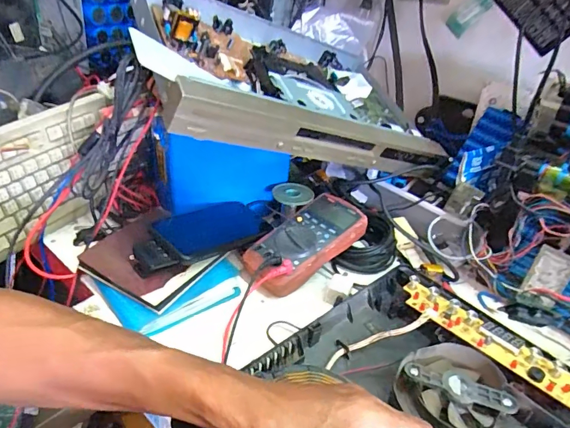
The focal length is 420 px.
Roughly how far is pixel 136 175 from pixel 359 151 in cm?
34.6

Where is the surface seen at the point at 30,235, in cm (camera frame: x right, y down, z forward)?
(-33.4, 2.8, 53.7)

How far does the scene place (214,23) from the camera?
0.61 meters

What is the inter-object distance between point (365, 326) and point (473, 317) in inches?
4.56

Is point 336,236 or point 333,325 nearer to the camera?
point 333,325

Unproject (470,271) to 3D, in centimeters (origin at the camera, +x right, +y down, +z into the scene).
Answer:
(26.3, 8.2, 61.8)

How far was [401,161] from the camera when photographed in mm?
595

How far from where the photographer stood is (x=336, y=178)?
74.2 centimetres

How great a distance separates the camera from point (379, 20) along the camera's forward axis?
0.75 meters

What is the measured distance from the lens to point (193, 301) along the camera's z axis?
19.30 inches

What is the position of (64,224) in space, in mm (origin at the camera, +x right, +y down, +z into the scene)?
(-317, 15, 592)

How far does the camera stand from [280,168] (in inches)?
27.16

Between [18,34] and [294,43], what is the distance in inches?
19.29

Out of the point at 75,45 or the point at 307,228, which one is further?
the point at 75,45

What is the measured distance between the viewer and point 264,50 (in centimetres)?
57.9

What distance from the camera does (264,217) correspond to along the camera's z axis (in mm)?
643

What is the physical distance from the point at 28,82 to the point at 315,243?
0.50m

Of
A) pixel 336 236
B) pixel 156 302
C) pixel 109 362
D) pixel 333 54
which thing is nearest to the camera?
pixel 109 362

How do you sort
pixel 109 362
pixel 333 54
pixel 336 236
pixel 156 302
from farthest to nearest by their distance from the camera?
1. pixel 333 54
2. pixel 336 236
3. pixel 156 302
4. pixel 109 362

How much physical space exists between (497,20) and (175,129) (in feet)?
1.81

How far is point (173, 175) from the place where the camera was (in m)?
0.63

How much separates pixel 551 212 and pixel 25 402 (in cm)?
54.3

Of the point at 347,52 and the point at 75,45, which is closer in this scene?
the point at 75,45
